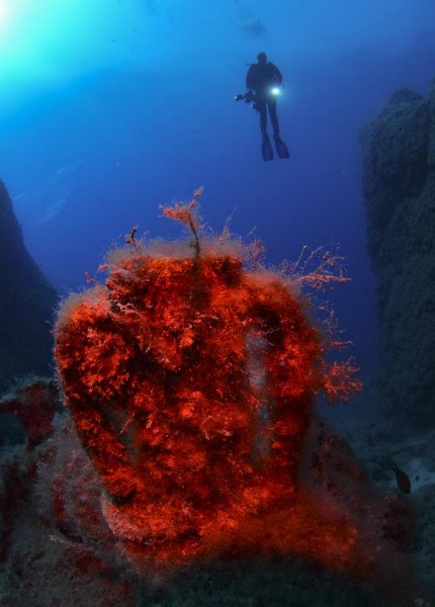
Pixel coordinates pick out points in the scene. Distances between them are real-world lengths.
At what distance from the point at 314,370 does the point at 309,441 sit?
0.52 m

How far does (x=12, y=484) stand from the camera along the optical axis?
4.24 m

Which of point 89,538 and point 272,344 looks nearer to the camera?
point 272,344

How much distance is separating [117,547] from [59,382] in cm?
136

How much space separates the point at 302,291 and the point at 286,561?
1.80m

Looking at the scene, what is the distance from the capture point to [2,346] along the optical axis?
10.8 m

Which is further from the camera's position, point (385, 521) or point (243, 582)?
point (385, 521)

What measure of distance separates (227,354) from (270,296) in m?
0.46

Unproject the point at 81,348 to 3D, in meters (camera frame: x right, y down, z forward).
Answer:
(-0.84, 0.28, 2.28)

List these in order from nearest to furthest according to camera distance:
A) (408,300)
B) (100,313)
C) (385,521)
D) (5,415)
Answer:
(100,313), (385,521), (5,415), (408,300)

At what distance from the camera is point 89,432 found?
2.36 metres

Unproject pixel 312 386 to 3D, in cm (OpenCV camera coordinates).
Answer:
(63, 55, 245)

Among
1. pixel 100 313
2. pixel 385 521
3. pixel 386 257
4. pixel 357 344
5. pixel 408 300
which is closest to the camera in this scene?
pixel 100 313

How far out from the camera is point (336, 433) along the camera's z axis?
334 cm

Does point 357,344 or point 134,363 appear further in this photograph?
point 357,344

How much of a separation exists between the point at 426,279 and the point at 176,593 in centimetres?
1040

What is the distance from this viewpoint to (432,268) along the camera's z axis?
10.2 metres

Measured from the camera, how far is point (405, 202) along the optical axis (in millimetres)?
12180

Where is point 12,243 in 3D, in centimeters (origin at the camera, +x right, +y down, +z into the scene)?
(-743, -218, 1340)

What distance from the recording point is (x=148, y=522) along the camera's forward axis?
2506 mm

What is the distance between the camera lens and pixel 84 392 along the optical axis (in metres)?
2.32

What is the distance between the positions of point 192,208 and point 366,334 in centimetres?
5249

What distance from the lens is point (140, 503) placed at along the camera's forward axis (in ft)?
8.25
